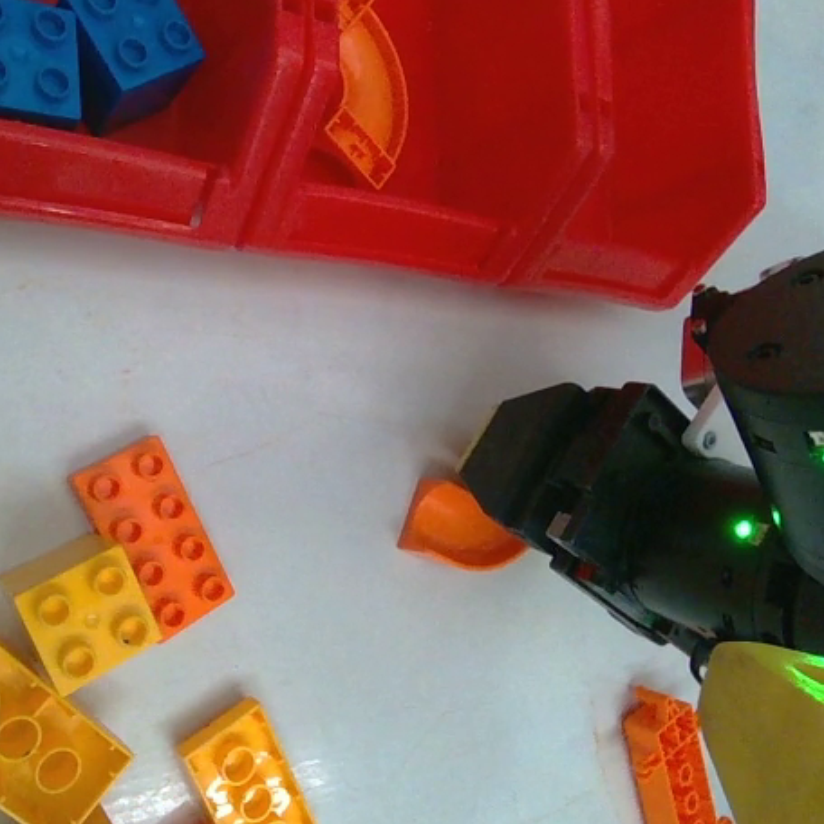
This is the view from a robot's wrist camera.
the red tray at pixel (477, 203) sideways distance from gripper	right by 5.7 centimeters
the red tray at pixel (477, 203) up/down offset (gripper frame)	up by 2.5 centimeters
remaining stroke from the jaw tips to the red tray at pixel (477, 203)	23.7 centimeters
